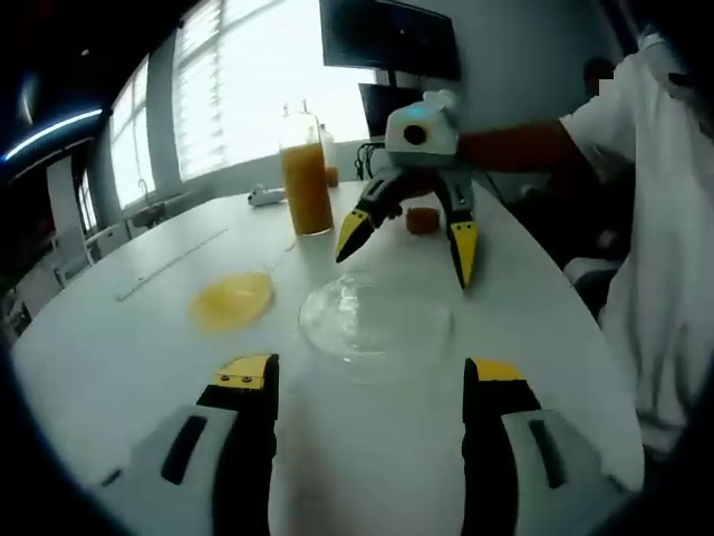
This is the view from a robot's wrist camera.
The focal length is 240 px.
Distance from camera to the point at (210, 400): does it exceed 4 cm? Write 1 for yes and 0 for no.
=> 1
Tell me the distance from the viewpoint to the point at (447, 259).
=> 25.2 cm
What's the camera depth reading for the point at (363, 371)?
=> 14.3 cm
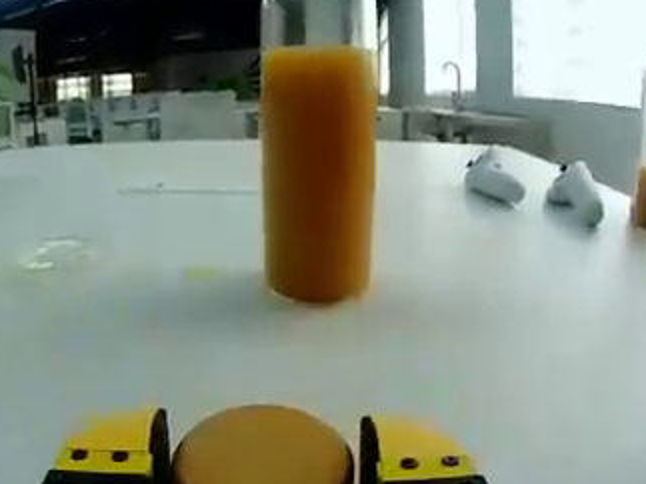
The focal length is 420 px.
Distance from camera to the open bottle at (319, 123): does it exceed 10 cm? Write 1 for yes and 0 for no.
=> 1
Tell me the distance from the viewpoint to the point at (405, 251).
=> 33.4 cm
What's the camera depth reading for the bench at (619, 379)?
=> 17.0 cm
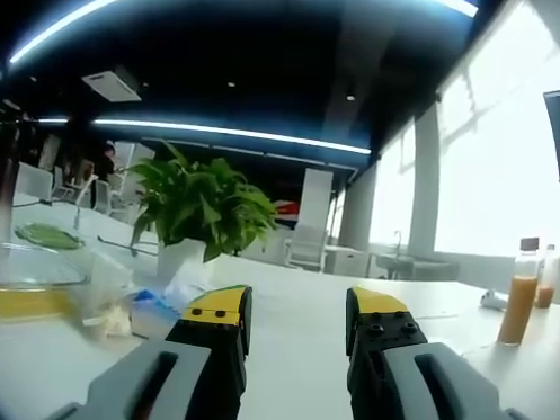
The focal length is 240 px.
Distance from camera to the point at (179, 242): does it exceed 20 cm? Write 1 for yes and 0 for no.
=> 1
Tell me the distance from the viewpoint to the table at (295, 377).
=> 27.9 cm
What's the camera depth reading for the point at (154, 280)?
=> 51.3 cm
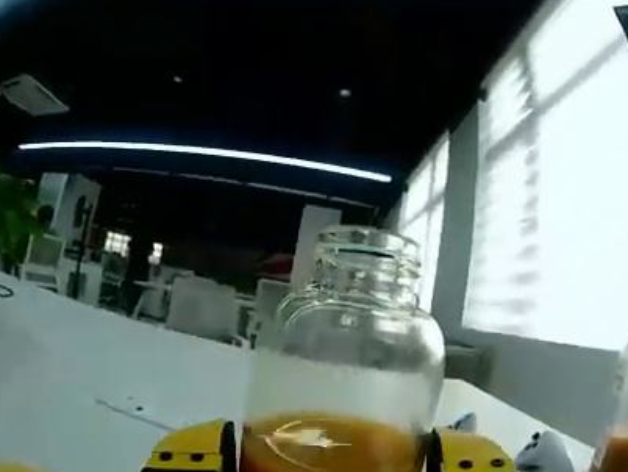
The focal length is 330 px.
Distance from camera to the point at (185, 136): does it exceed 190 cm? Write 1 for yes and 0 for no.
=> 1
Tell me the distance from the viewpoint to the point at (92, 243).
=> 409.3 cm
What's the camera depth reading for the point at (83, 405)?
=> 29.0 cm
